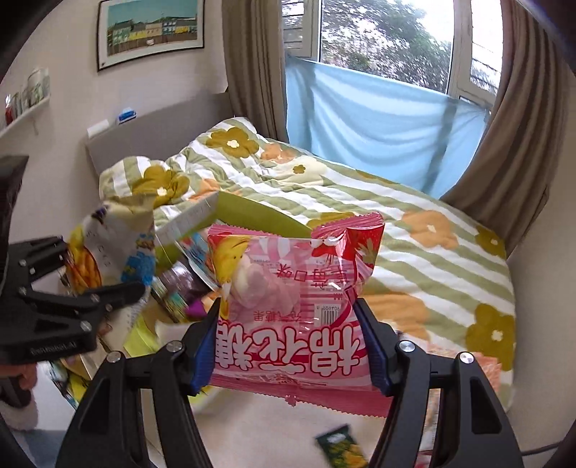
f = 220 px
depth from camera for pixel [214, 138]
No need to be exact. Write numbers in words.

One hundred nine centimetres

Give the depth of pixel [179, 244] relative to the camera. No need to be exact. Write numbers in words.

Thirty-four centimetres

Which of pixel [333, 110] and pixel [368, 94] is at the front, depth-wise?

Pixel [368, 94]

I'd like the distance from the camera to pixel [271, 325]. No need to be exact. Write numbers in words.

Nine centimetres

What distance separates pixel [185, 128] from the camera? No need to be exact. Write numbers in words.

One hundred thirteen centimetres

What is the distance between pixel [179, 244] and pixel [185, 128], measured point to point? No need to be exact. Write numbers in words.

One hundred sixteen centimetres

